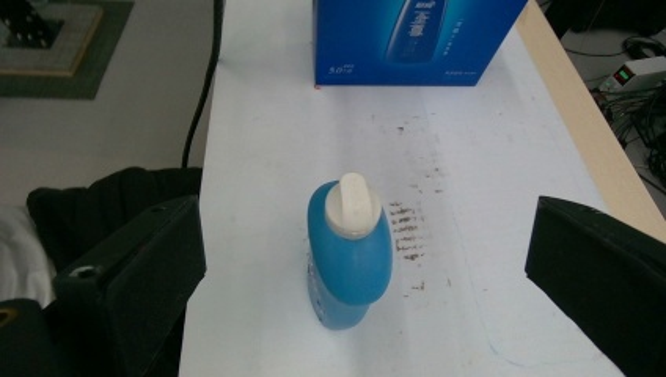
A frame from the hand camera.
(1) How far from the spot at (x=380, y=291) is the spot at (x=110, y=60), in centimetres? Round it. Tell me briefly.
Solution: Going straight from the spot at (x=110, y=60) to the spot at (x=380, y=291) covers 159 cm.
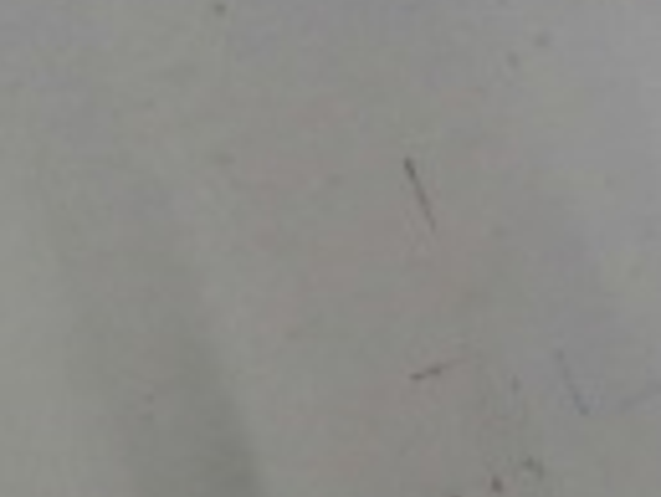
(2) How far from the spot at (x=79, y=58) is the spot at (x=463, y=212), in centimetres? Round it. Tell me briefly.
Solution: Going straight from the spot at (x=463, y=212) to the spot at (x=79, y=58) covers 9 cm.
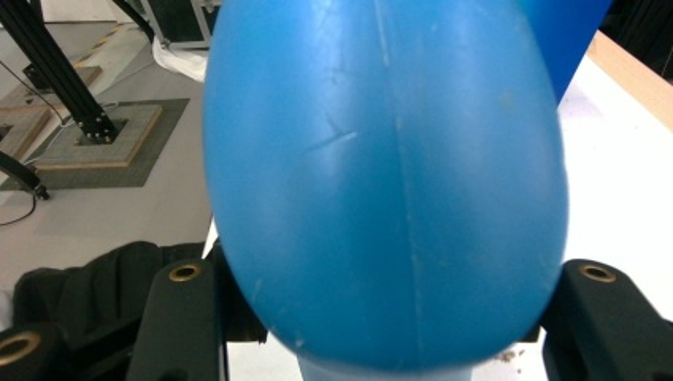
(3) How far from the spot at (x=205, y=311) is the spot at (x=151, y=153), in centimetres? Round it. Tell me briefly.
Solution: Going straight from the spot at (x=151, y=153) to the spot at (x=205, y=311) covers 158 cm.
